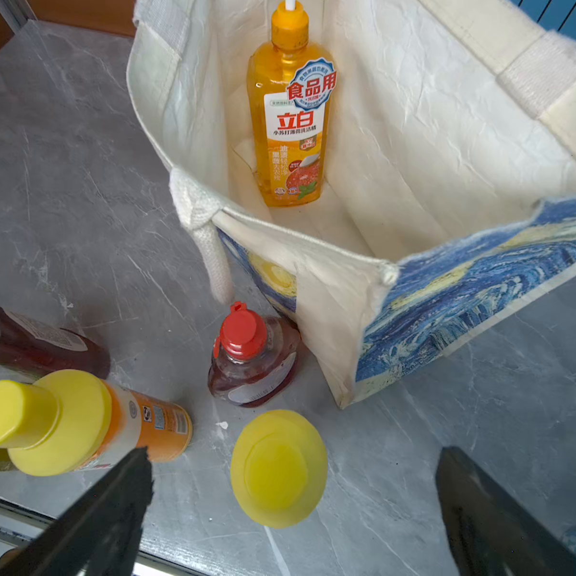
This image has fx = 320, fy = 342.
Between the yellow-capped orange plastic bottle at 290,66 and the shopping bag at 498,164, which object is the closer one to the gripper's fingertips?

shopping bag

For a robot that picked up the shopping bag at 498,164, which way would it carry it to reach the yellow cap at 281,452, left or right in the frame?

left

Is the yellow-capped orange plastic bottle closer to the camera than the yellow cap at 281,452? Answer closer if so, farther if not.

farther

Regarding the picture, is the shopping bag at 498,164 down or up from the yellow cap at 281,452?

up

